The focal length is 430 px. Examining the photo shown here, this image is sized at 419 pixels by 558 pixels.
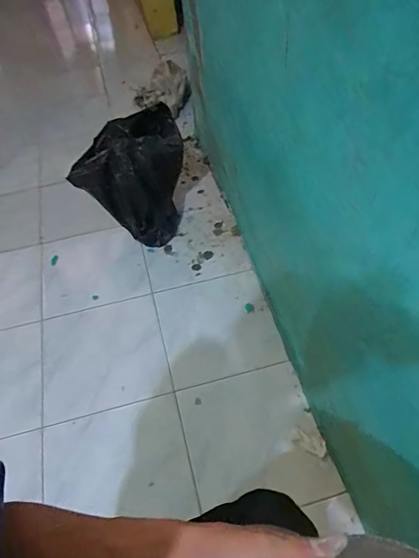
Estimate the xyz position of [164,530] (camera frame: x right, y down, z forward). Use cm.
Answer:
(-3.7, 21.0, 35.5)

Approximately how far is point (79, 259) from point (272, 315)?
1.914ft

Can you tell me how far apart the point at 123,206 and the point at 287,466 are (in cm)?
78.3

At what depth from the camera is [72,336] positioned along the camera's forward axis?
1079mm

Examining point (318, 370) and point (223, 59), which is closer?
point (318, 370)

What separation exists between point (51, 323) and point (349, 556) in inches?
35.92

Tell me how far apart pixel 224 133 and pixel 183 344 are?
2.186 feet

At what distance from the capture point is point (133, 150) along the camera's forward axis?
1.106 meters

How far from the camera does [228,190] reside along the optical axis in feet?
4.468

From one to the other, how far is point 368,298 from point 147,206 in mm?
766

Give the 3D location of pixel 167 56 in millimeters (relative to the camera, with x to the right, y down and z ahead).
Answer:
(-179, -952, 1820)

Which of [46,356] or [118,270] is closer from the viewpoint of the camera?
[46,356]

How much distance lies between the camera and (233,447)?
88.9 centimetres

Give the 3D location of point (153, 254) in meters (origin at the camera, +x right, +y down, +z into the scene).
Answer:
(-0.160, -0.071, 1.213)

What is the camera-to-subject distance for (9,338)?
1085 mm

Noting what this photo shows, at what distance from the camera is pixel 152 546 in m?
0.350

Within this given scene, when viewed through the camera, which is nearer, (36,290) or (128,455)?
(128,455)

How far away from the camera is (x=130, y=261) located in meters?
1.213

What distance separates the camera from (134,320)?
1.090 meters

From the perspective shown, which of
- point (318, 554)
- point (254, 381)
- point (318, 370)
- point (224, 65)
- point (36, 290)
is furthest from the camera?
point (36, 290)

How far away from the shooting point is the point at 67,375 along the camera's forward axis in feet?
3.306

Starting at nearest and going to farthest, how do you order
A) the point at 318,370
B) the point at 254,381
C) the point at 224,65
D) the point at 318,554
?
the point at 318,554 < the point at 318,370 < the point at 254,381 < the point at 224,65

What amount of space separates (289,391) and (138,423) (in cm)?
34.0
